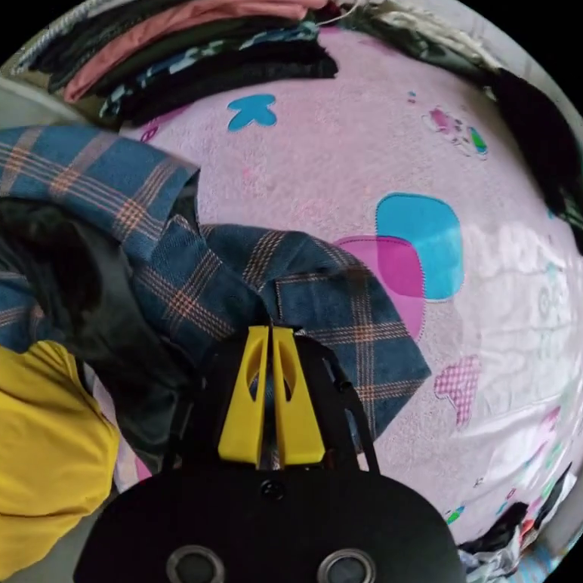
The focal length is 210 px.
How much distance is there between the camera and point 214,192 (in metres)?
0.289

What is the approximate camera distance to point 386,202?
274 mm

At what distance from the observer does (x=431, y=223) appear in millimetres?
269

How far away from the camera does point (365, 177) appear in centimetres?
27.9

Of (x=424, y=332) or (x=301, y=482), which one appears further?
(x=424, y=332)

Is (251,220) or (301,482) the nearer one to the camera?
(301,482)

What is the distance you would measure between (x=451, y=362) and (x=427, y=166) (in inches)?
11.87

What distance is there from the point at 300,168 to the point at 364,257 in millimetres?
155

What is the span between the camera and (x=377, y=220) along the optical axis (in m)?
0.272

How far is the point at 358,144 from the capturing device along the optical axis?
0.931 feet

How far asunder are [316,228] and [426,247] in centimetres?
15.7

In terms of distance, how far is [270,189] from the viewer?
0.934 feet

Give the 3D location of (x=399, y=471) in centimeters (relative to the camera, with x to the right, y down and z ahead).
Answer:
(18.5, 27.3, 23.2)

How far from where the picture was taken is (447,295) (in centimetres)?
25.9

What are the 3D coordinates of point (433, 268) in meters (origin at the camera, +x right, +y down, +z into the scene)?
(0.199, -0.038, 0.264)

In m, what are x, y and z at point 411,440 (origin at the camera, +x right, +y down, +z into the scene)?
(0.191, 0.213, 0.239)

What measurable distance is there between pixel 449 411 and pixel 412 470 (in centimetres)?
11.4

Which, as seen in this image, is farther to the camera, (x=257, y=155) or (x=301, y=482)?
(x=257, y=155)

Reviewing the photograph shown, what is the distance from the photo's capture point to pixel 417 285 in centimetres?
26.3

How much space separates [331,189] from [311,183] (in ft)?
0.093

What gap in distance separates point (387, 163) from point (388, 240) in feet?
0.419
